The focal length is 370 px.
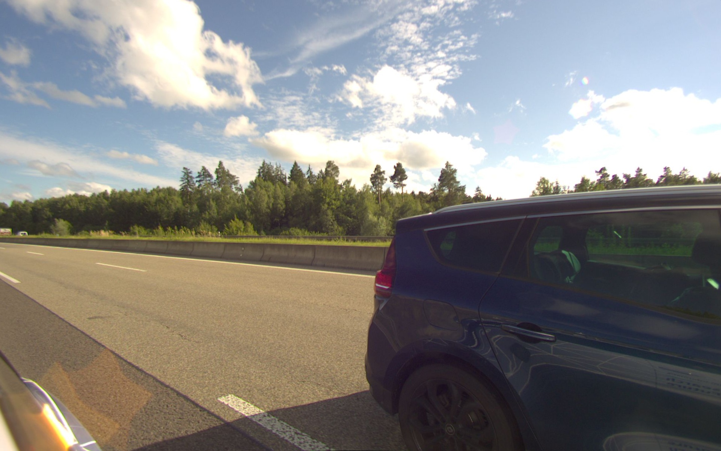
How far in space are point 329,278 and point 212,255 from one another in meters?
11.3

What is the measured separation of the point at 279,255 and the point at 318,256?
99.8 inches

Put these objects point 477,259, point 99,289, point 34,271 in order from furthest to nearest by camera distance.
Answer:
1. point 34,271
2. point 99,289
3. point 477,259

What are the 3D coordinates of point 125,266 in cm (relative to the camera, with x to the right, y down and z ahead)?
(-1018, 180, 1661)

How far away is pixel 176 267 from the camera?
15384 mm

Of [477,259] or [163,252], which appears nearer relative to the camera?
[477,259]

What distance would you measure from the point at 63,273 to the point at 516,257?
16487 mm

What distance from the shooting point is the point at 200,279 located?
11.2m

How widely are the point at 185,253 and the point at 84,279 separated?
34.8 ft

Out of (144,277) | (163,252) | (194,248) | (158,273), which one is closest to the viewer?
(144,277)

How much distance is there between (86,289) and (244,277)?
13.2 feet

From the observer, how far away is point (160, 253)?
24.5 meters

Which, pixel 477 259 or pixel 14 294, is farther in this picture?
pixel 14 294

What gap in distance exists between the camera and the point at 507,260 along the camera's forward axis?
2932 millimetres

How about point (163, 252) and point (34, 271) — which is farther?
point (163, 252)

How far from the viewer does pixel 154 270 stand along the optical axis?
47.4ft

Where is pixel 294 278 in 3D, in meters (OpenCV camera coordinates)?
(-1.82, 1.58, 11.22)

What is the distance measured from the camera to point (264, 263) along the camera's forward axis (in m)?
16.6

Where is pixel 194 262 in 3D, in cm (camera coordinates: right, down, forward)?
(-774, 178, 1807)

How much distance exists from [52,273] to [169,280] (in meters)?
6.49

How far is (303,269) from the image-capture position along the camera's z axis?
45.6ft

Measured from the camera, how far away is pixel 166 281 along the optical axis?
11.2 meters

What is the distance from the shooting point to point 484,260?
2.06 m
